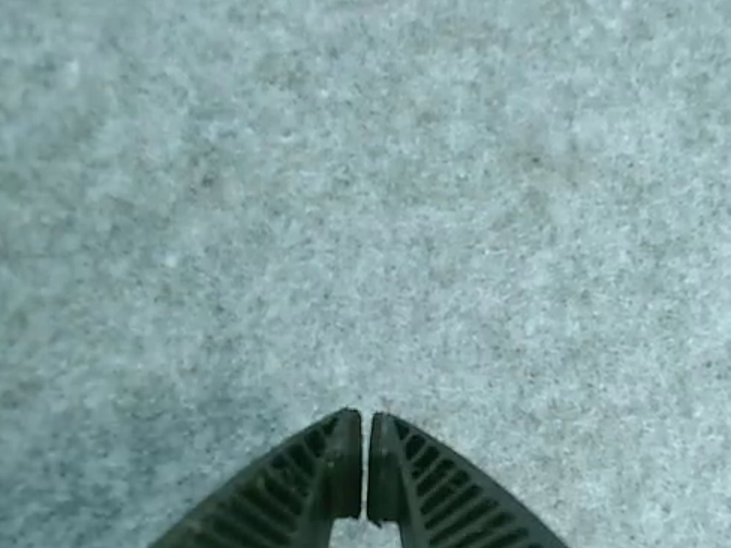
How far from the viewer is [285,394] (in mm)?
160

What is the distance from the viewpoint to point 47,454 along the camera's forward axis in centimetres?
15.1

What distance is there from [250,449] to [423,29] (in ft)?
0.404

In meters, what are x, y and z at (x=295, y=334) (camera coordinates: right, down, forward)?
(-0.017, 0.015, 0.164)

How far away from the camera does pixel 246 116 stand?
0.179 meters

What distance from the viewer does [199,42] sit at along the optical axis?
0.184 m

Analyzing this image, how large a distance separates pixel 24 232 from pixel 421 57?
0.362 ft

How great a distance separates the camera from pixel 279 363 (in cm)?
16.2

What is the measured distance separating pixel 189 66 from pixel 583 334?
0.124 m

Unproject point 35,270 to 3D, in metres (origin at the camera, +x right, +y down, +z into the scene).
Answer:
(-0.075, -0.001, 0.162)

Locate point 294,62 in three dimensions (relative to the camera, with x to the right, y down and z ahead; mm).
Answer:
(-19, -56, 185)

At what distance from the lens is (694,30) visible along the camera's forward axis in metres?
0.206

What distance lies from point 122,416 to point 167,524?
0.026 metres

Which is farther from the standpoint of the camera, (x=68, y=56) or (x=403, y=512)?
(x=68, y=56)

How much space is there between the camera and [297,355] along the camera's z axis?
163 mm

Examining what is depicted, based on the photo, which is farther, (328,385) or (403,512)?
(328,385)

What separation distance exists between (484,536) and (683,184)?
0.450 ft

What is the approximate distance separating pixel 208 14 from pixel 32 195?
0.214 ft

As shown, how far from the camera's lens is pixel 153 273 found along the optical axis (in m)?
0.165

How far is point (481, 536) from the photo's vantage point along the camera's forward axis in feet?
0.308
